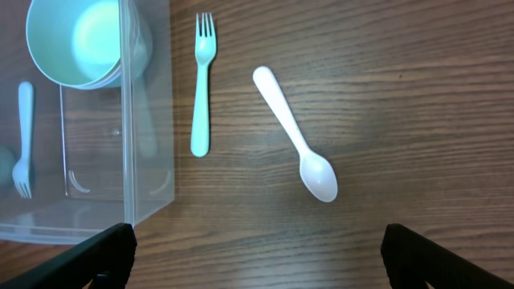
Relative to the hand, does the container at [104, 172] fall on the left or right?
left
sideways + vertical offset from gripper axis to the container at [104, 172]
Left 19.4 centimetres, down 10.0 centimetres
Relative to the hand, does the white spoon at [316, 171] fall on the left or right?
right
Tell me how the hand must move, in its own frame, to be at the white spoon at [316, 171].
Right 6.3 centimetres, down 6.7 centimetres, forward 16.2 centimetres
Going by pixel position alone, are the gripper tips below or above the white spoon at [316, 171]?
Below
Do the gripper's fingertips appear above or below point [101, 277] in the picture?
Above
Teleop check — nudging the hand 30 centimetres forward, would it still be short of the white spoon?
No
